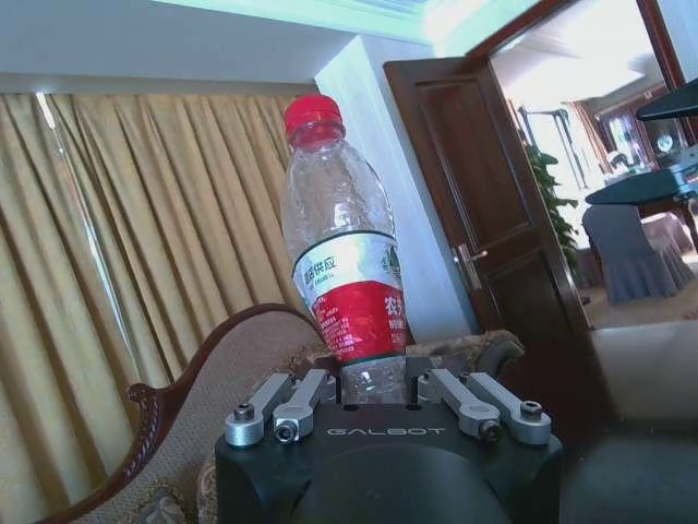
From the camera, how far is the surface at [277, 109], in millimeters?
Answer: 2891
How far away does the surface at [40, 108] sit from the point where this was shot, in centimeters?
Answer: 197.5
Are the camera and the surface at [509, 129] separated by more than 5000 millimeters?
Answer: No.
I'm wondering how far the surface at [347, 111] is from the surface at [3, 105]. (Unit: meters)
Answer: 1.623
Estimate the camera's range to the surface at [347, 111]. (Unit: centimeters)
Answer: 244.7
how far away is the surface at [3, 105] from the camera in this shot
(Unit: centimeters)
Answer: 187.9
